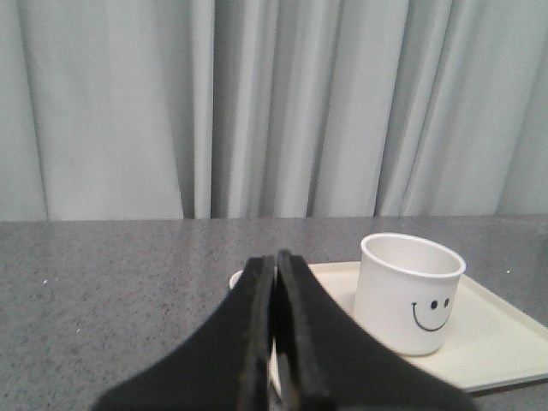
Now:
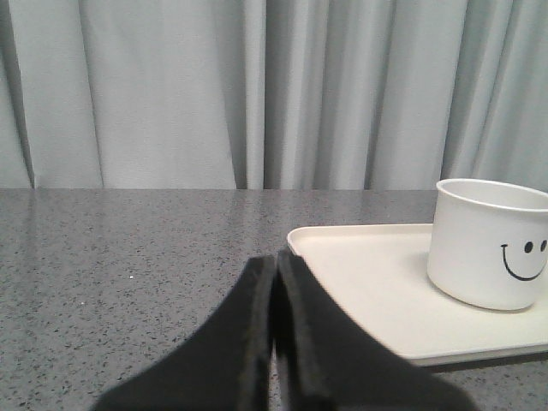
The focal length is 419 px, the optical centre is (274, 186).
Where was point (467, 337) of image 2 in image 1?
hidden
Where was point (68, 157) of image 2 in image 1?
[10, 189]
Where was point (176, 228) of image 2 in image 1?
[123, 268]
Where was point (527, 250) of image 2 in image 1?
[432, 307]
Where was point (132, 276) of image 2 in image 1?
[78, 329]
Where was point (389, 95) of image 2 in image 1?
[330, 129]
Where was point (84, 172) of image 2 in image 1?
[27, 203]
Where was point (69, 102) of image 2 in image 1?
[13, 135]
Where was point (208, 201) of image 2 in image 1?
[155, 234]
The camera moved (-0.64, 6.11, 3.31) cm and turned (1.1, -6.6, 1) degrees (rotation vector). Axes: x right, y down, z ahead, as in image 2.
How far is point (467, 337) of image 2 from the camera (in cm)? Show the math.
Same point in image 1: hidden, so can't triangulate
Depth ≈ 29.8 cm
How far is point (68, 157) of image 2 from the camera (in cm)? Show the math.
Same point in image 1: (10, 189)
Lens distortion: small
With the camera's turn undone = (10, 189) rotated by (-1.1, 6.6, -1) degrees = (73, 201)
Parallax in y = 201 - 157 = 44 px
Pixels from centre = 201 - 186 = 15 px
Depth = (focal length * move down - pixels from centre * move ahead) / parallax = (419 * 6.11 - 15 * 3.31) / 44 = (2560.09 - 49.65) / 44 = 2510.44 / 44 = 57.1 cm
